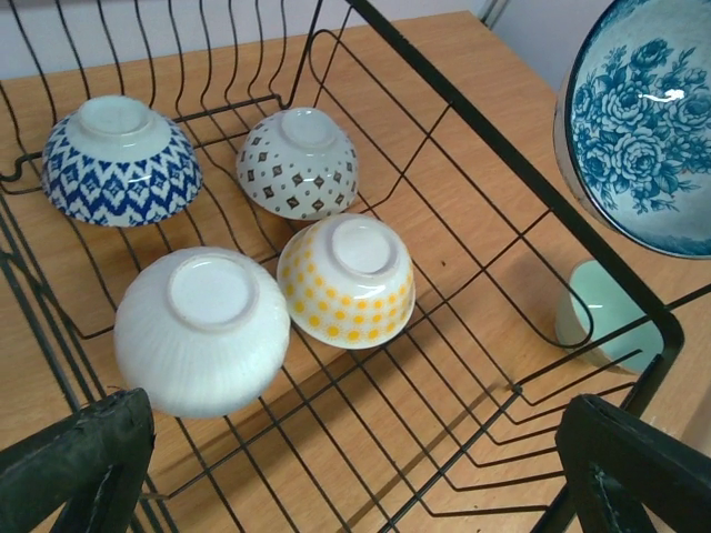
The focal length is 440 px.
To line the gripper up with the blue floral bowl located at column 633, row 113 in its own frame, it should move 12.9 centimetres right and 4.7 centimetres up.
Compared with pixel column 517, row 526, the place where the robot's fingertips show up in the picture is higher.
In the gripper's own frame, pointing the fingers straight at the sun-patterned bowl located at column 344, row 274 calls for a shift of 0.9 centimetres left and 7.4 centimetres down.
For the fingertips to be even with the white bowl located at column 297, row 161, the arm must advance 29.0 centimetres.
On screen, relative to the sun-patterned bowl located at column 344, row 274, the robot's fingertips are lower.
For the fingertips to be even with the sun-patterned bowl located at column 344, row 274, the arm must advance 21.0 centimetres.
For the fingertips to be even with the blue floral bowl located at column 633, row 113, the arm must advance 14.4 centimetres.
